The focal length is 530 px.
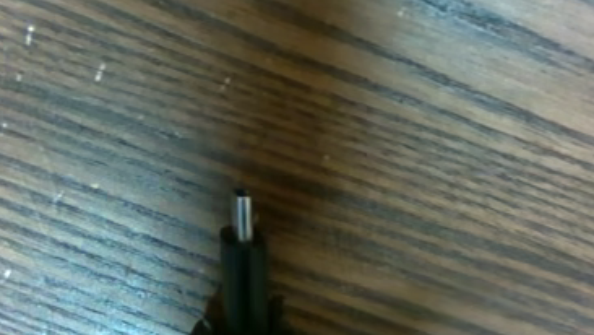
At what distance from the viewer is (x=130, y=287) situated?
0.312ft

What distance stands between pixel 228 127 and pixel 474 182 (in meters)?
0.042

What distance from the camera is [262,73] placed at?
0.084 metres

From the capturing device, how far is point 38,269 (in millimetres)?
94

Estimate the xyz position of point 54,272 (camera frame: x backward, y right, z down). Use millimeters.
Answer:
(-94, -45, 19)

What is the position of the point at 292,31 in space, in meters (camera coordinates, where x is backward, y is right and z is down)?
(-0.082, -0.001, -0.021)

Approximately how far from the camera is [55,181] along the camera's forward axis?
3.51 inches

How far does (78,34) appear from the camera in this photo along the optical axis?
8.2cm

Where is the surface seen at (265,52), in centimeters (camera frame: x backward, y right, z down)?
(-8.3, -0.5, -1.8)

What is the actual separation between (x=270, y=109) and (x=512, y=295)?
0.053 metres

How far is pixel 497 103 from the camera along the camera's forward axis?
0.282 ft

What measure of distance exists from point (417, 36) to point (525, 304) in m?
0.051

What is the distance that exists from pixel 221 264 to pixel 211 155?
0.019 m

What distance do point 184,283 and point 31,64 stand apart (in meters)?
0.046

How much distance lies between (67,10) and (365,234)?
0.062 meters

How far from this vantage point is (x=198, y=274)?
94mm

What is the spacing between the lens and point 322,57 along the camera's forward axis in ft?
0.274

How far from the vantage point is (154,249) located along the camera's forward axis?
3.65 inches
